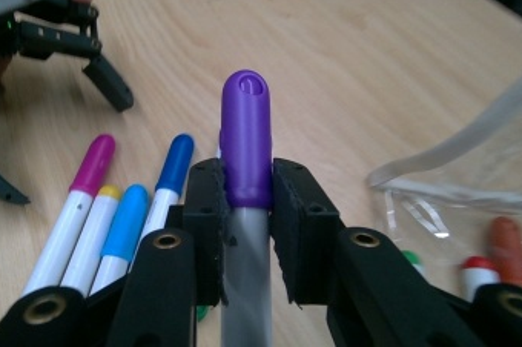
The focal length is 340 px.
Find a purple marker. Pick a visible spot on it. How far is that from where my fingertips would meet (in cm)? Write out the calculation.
Where the fingertips would meet: pixel (245, 182), depth ≈ 11.2 cm
Purple marker: pixel (51, 266), depth ≈ 17.3 cm
Ahead = object depth − fingertip depth = 17.3 − 11.2 = 6.1 cm
Right of the fingertips ≈ -9.6 cm
Down from the fingertips ≈ 4.7 cm
Distance = √(ahead² + right² + down²) = √(6.1² + (-9.6)² + 4.7²) = 12.3 cm
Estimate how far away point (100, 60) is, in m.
0.226
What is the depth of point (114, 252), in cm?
17.8
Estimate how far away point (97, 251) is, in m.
0.181
